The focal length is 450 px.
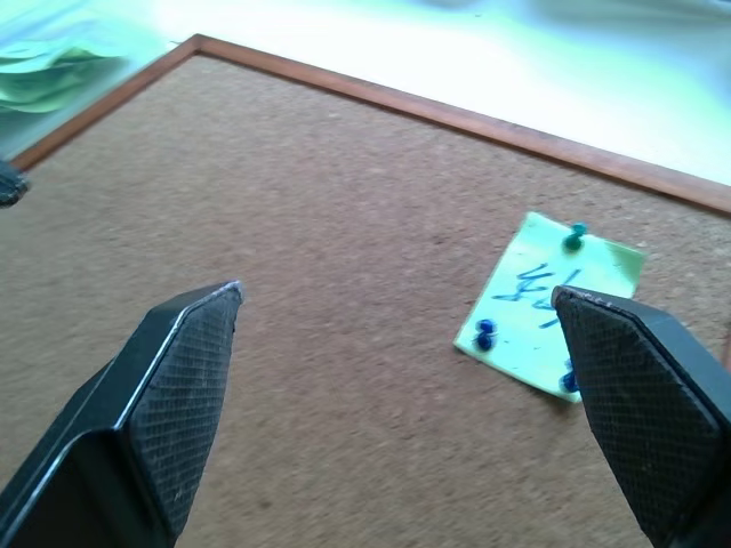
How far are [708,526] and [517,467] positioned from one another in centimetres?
9.7

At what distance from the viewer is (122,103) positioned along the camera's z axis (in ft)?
1.008

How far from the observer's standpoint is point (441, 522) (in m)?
0.146

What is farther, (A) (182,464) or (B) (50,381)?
(B) (50,381)

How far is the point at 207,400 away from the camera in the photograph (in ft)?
0.261

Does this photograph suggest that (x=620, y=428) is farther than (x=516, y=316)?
No

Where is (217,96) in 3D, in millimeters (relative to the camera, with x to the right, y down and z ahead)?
(-99, -125, 311)

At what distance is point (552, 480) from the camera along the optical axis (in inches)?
5.88

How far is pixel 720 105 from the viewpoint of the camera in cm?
25.5

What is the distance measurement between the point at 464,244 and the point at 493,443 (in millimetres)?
91

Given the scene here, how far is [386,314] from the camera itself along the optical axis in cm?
19.5

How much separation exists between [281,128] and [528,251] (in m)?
0.169

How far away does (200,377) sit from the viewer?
0.255 feet

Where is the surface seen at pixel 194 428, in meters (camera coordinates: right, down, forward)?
(-0.027, 0.025, 0.074)

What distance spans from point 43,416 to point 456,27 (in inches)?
13.57

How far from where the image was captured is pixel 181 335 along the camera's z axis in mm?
72

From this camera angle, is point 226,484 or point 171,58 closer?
point 226,484
